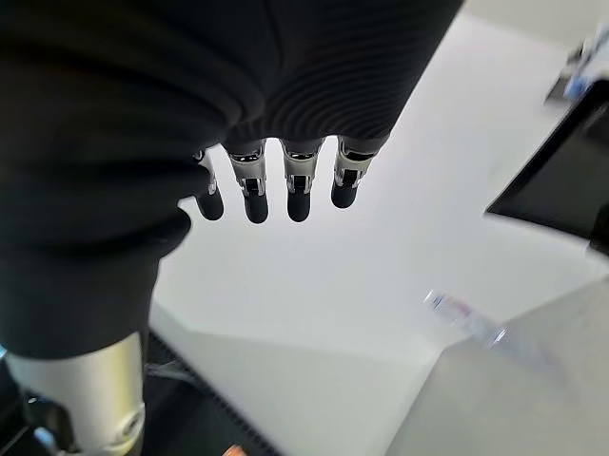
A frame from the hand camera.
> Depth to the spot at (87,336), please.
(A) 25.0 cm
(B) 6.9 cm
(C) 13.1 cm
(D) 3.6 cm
(B)
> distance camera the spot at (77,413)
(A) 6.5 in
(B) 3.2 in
(B)
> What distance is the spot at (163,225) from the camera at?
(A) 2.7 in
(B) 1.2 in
(A)
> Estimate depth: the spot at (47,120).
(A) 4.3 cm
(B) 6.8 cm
(A)
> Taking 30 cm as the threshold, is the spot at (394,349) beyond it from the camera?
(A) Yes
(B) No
(A)
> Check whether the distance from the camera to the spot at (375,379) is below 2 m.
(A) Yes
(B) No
(A)
